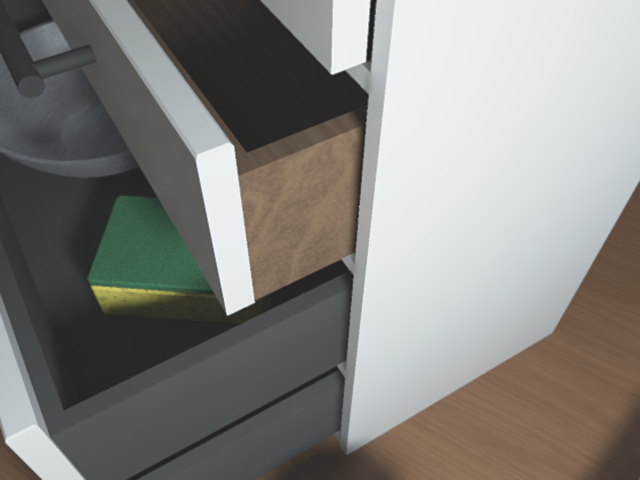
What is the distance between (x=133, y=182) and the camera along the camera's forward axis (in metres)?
0.433

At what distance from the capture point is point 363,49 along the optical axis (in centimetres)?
19.3

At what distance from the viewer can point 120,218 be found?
0.367m

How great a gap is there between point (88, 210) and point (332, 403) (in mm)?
198

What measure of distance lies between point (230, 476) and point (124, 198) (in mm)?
176

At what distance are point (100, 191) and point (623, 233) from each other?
422mm

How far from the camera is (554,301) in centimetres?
43.5

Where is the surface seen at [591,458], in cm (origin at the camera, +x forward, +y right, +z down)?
(43.0, 18.1, 14.5)

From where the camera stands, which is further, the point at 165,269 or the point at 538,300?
the point at 538,300

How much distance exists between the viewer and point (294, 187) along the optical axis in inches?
8.85

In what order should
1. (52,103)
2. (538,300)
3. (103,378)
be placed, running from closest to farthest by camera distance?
(103,378) < (538,300) < (52,103)

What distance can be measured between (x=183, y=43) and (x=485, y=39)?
214mm

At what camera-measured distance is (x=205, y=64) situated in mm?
353

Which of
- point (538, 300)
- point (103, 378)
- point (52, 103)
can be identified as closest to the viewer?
point (103, 378)

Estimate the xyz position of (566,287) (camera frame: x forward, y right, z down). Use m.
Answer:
(0.427, 0.163, 0.031)

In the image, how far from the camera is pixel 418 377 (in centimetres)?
39.6

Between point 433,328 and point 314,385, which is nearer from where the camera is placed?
point 433,328

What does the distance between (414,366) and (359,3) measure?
24.7cm

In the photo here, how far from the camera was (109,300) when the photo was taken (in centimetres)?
35.5

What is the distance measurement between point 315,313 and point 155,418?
8.5 cm

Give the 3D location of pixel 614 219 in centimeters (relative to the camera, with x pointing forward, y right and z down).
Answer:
(38.3, 17.4, -1.2)

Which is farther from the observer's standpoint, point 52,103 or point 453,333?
point 52,103

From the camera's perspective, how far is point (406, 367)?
372mm
